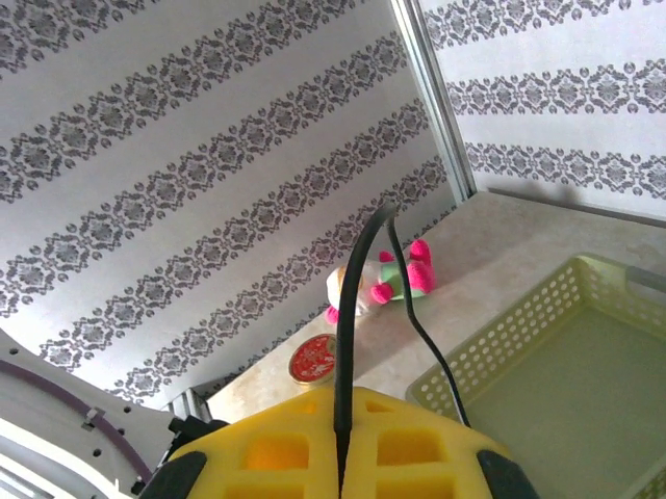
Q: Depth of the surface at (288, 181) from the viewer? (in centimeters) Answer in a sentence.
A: The camera sees the surface at (288, 181) at a depth of 75.9 centimeters.
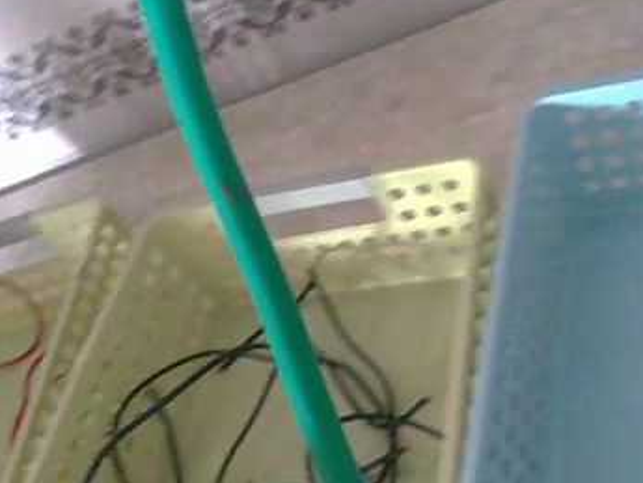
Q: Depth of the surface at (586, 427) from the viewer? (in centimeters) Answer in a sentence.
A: The camera sees the surface at (586, 427) at a depth of 32.0 centimeters.
